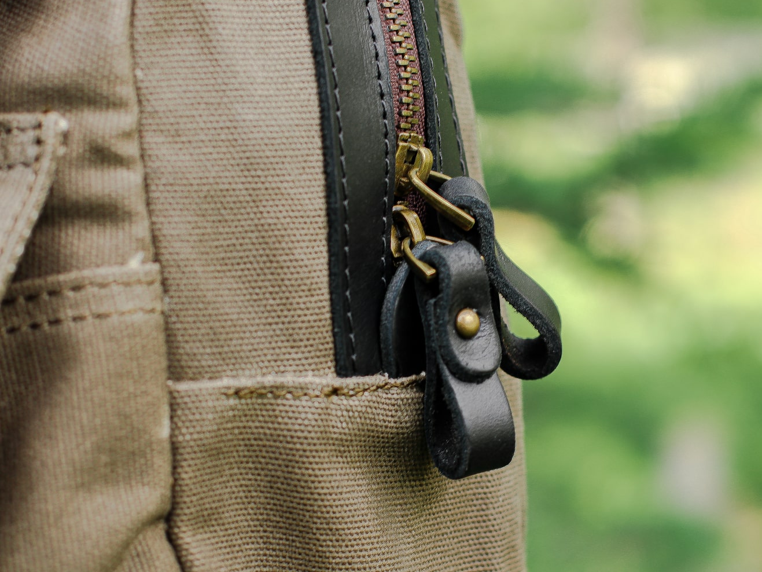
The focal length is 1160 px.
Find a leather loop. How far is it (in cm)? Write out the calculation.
Pixel: (462, 368)
Opposite edges: (449, 246), (472, 474)
Apparent span = sqrt((472 - 449)**2 + (474 - 246)**2) = 229 px
Actual span ~ 4.8 cm
Depth = focal length * actual span / apparent span = 1160 * 4.8 / 229 = 24.3 cm
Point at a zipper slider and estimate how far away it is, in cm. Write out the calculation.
Pixel: (420, 175)
Opposite edges: (397, 137), (465, 231)
Apparent span = sqrt((465 - 397)**2 + (231 - 137)**2) = 116 px
Actual span ~ 2.6 cm
Depth = focal length * actual span / apparent span = 1160 * 2.6 / 116 = 26.0 cm
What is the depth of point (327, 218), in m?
0.25
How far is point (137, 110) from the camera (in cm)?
23.9
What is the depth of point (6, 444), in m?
0.23
